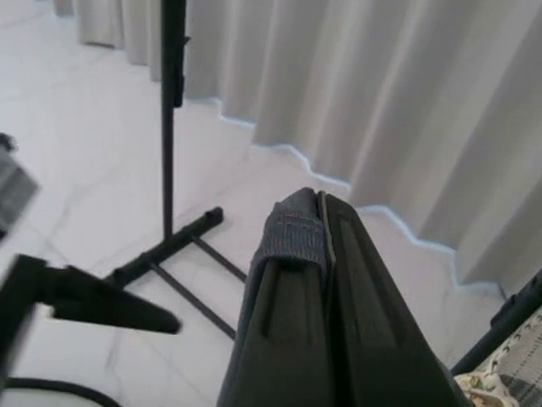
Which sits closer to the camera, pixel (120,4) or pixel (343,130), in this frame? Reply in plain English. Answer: Pixel (343,130) is closer to the camera.
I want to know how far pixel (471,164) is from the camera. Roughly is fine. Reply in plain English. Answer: About 1.2 meters from the camera.
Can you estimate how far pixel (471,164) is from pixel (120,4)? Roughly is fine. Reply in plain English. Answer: About 1.4 meters.
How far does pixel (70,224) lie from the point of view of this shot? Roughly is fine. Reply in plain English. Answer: 1.2 meters or so.
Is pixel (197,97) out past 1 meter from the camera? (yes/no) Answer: yes
